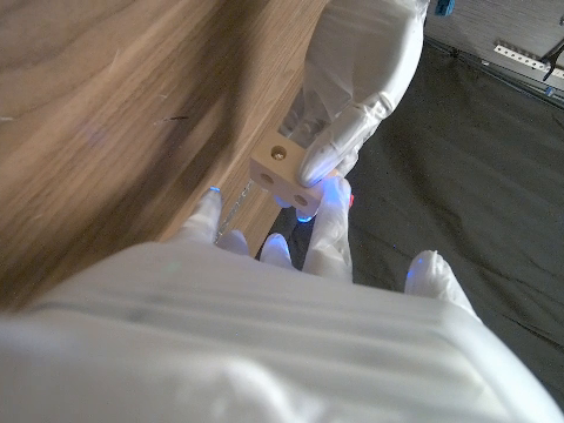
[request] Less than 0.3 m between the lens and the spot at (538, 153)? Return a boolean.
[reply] False
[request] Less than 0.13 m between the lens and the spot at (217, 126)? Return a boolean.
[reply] False
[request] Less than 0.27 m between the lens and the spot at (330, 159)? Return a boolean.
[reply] True
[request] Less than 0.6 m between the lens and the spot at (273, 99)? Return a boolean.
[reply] True
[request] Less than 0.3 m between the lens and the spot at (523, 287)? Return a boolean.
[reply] False
